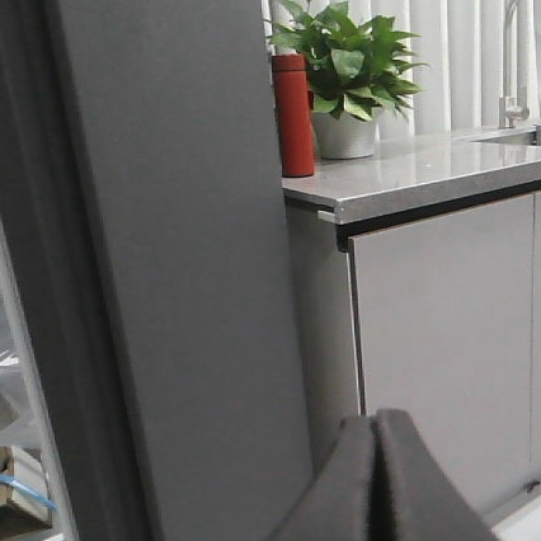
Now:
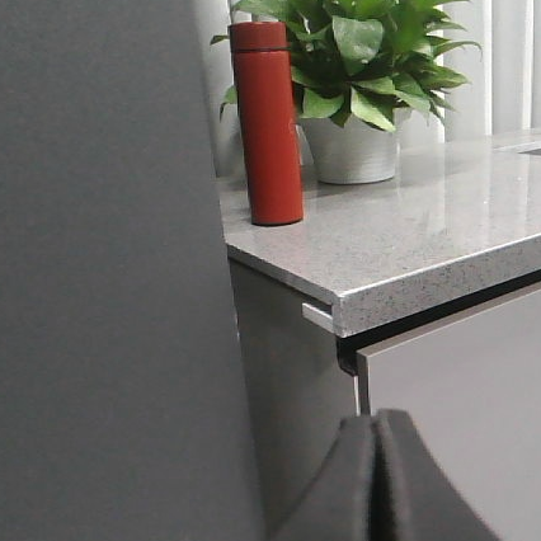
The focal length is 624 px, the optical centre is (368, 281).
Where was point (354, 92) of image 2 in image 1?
[346, 96]
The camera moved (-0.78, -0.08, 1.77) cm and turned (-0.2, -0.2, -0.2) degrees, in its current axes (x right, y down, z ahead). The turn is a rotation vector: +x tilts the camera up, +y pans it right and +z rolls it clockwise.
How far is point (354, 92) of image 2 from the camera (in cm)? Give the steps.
In image 1: (346, 96)
Lens distortion: small
Without the rotation = (346, 96) rotated by (0.2, 0.2, 0.2) degrees = (349, 94)
Parallax in x = 349 − 354 = -5 px, too small to triangulate
Depth by eye ≈ 95.0 cm
